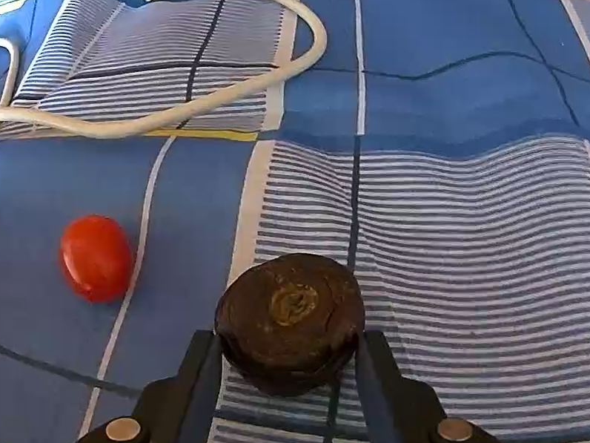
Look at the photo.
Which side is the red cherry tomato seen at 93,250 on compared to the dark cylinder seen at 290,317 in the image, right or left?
left
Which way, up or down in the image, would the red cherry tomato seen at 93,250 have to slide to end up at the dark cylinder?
down
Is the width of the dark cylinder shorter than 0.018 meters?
no
